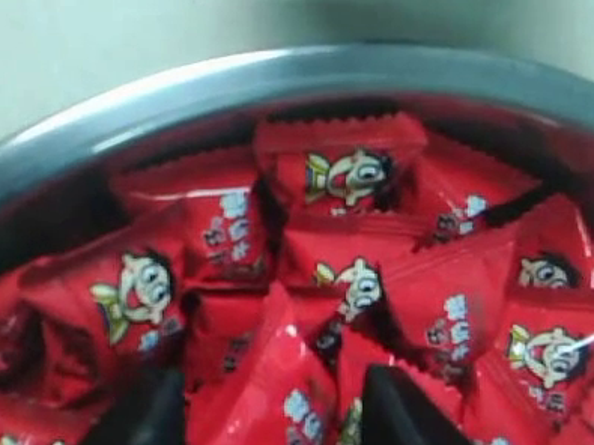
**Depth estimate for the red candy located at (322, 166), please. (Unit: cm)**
In camera coordinates, the red candy located at (322, 166) has a depth of 12.8 cm.

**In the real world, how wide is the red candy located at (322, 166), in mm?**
A gripper closing on the red candy located at (322, 166) needs an opening of about 26 mm.

